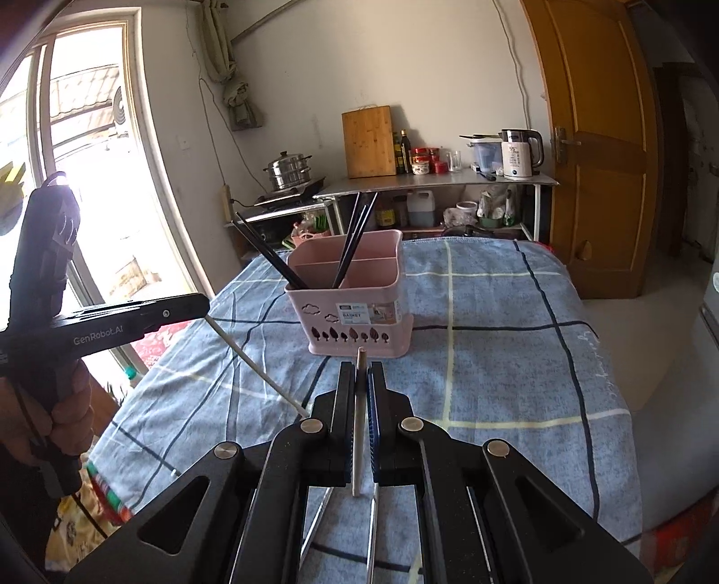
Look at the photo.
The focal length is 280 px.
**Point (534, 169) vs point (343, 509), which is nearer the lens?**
point (343, 509)

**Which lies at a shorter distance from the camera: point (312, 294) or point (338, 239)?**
point (312, 294)

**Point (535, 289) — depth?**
approximately 40.5cm

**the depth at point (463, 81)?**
approximately 111.8cm

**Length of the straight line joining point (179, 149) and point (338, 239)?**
approximately 144.2cm

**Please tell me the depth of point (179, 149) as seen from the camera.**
approximately 113.2cm

